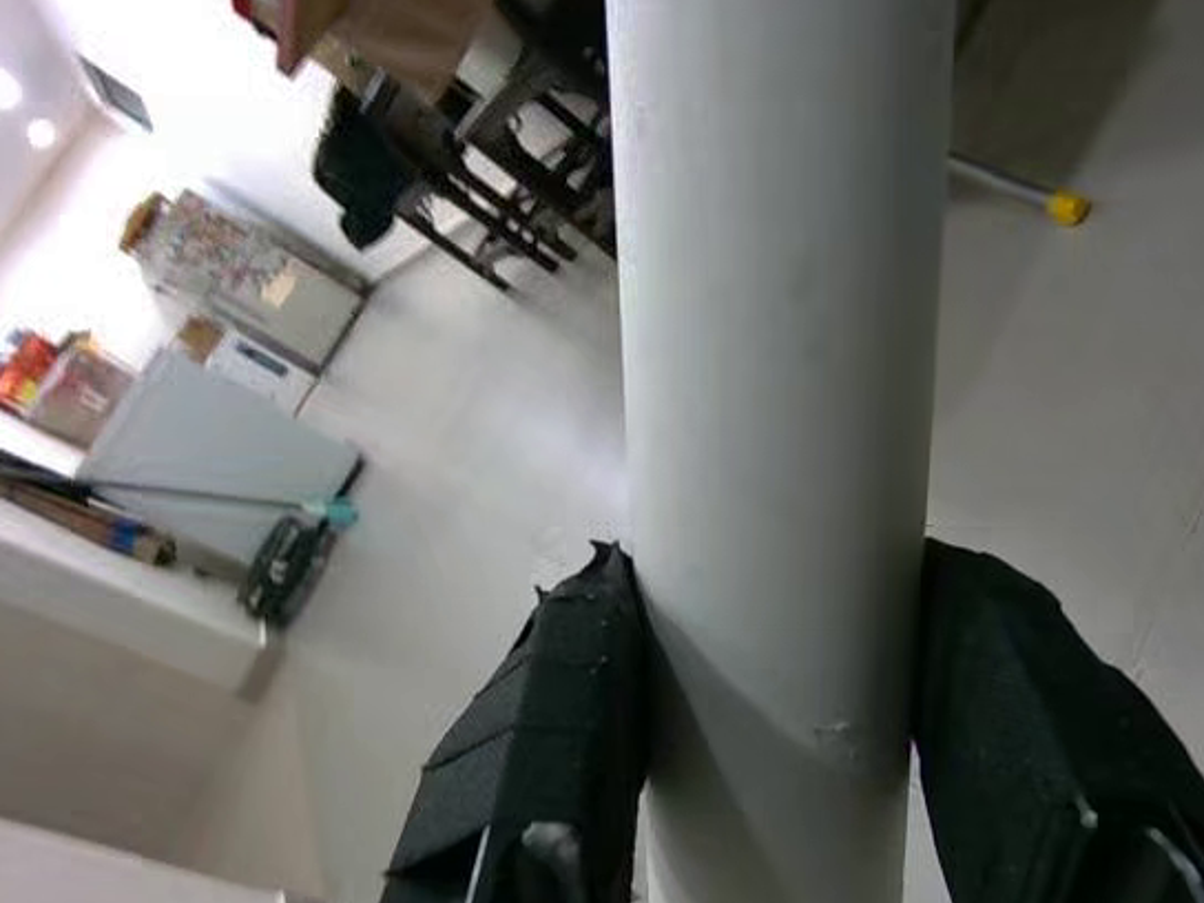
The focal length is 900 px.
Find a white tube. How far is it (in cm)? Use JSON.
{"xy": [780, 87], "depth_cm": 6.9}
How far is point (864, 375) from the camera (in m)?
0.076
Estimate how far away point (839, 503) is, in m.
0.078
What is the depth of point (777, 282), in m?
0.074
